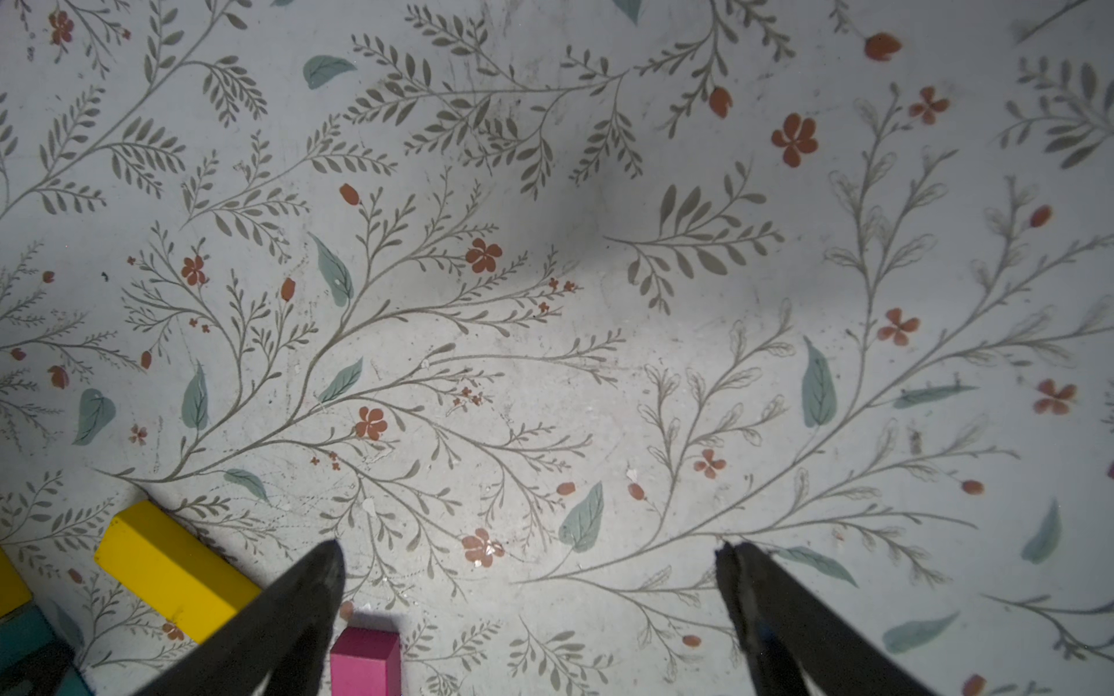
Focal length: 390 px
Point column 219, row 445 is 0.0in above the table.
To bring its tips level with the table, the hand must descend 3.1in.
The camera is 6.5in above the table.
